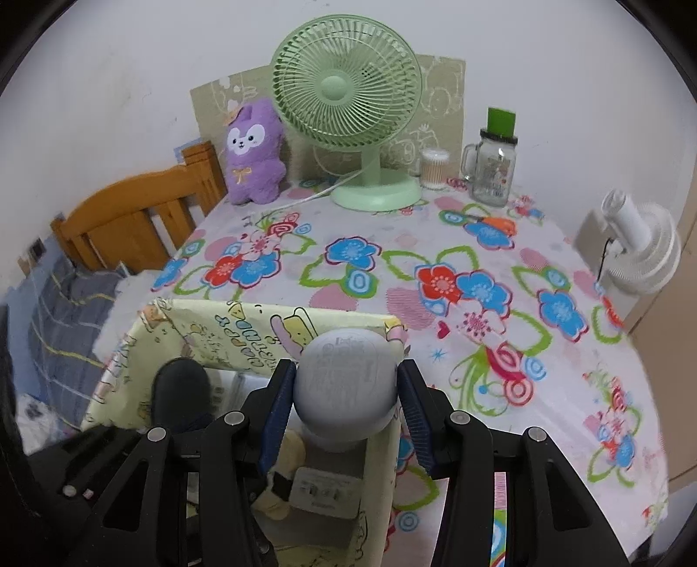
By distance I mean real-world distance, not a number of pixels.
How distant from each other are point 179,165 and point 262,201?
0.987ft

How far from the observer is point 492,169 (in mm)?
387

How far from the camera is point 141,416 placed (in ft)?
0.489

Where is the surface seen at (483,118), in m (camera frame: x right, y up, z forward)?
(0.294, 0.386, 0.424)

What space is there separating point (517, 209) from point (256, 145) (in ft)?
1.705

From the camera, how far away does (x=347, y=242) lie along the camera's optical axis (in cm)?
37.2

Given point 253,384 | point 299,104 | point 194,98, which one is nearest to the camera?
point 253,384

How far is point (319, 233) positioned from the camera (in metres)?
0.398

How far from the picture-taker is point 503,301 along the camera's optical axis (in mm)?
274

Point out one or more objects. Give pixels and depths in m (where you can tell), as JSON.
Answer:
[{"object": "white fan", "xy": [645, 249]}, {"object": "purple plush", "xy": [255, 153], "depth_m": 0.437}, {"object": "green desk fan", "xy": [346, 87], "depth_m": 0.258}, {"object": "bench", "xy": [161, 190], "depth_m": 0.542}, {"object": "cotton-swab tub", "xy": [434, 168], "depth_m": 0.457}, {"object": "yellow cartoon-print storage box", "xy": [244, 327], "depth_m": 0.174}]

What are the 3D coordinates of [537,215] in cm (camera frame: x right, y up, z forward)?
(37.6, 16.4, 41.0)

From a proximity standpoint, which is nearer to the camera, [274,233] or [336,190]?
[274,233]

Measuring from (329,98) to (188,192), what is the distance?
468 mm

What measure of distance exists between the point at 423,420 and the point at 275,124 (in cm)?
54.4

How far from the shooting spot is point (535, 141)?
16.83 inches

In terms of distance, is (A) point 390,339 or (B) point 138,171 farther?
(B) point 138,171

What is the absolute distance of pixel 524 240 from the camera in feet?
1.158

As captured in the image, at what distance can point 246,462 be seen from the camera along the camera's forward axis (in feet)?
0.205
